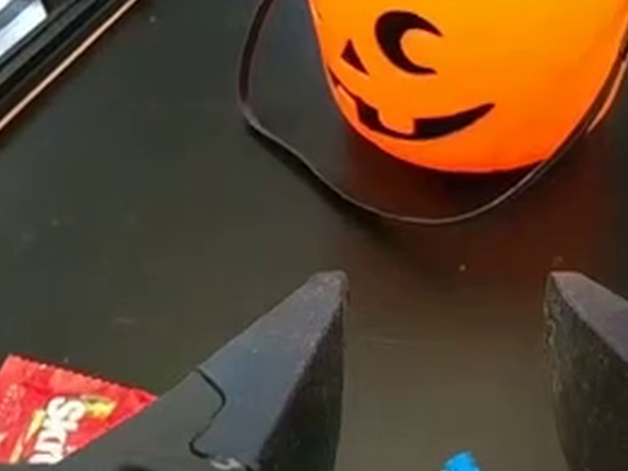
Question: Work out how far point <544, 259> is from the red packet at <51, 416>. Tell me briefly.
Answer: Roughly 8.6 inches.

Question: Is the camera closer to the red packet at <51, 416> than to point <334, 252>? Write 1 for yes and 0 for no.
Answer: 1

Question: Give me the depth of point <278, 66>. Tell me briefly.
Answer: Roughly 18.3 inches.

Question: I need to know: is point <44, 249> over 30 inches from the camera? Write 1 for yes and 0 for no.
Answer: 0

Question: How much distance separates the camera from point <544, 259>? Tell me briefly.
Answer: Approximately 13.9 inches.

Question: In this photo, does point <448, 264> lie less than 20 inches from the point the shot was taken from? Write 1 for yes and 0 for no.
Answer: 1

Question: Please give distance of point <119, 225> from point <278, 66>. Tell me briefly.
Answer: About 5.6 inches apart.

Question: From where this photo was taken, how far away is point <194, 247>? Tell me briefly.
Answer: I'd estimate 14.9 inches.

